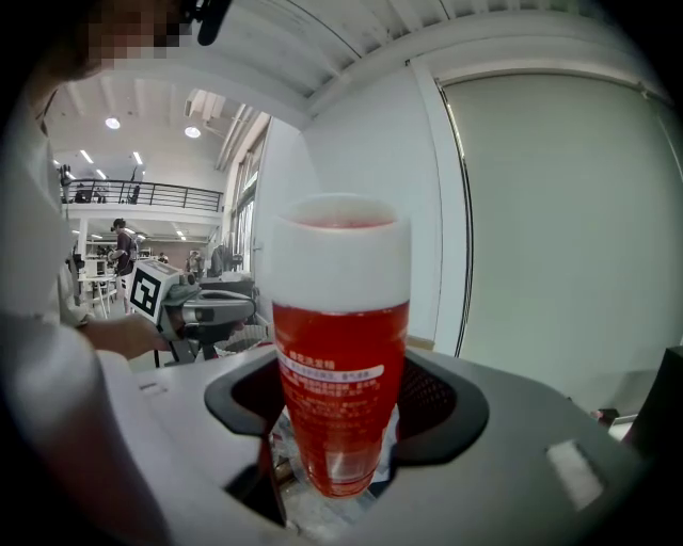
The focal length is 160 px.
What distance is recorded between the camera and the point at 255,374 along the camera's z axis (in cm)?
6.7

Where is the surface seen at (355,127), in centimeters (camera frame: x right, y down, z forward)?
(9.3, -101.2, 91.7)

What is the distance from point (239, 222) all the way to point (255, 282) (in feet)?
9.28

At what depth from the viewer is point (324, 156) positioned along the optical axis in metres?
1.11

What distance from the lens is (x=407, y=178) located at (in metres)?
0.71

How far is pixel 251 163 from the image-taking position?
3849 mm

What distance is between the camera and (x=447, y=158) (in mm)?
547

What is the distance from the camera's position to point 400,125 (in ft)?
2.32

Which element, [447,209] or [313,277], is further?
[447,209]

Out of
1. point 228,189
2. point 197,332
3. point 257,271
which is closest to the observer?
point 197,332

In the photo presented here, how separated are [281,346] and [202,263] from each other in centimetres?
642.7

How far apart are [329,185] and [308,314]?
1196 mm

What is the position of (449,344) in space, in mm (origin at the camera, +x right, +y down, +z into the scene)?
(438, 306, 555)

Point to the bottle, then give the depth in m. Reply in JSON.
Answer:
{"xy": [342, 352], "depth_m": 0.065}

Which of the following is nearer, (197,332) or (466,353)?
(197,332)

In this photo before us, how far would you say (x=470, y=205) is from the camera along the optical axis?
0.63 metres

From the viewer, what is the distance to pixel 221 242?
4.41 metres

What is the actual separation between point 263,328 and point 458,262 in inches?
55.41
